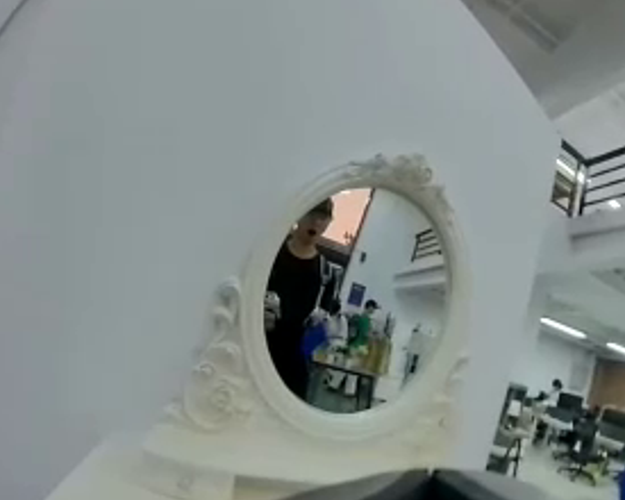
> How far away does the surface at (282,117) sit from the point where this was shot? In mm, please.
Roughly 820 mm from the viewpoint.
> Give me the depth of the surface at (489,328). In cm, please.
83.4 cm, roughly.
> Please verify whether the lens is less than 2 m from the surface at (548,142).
Yep
